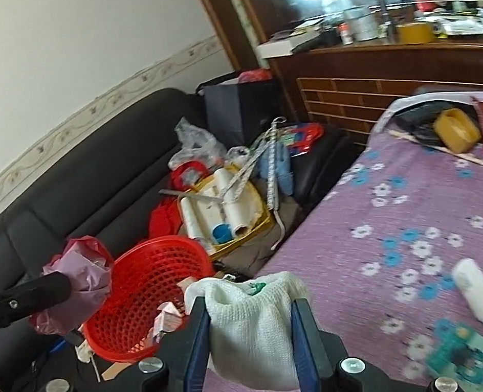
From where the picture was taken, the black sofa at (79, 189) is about 1108 mm away.
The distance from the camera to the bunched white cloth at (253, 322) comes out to 106 mm.
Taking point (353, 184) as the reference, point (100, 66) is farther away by 836 mm.
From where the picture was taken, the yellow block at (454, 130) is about 390 mm away.
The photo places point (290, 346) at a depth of 105 mm.
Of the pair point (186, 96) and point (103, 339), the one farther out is point (186, 96).
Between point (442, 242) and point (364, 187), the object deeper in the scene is point (364, 187).
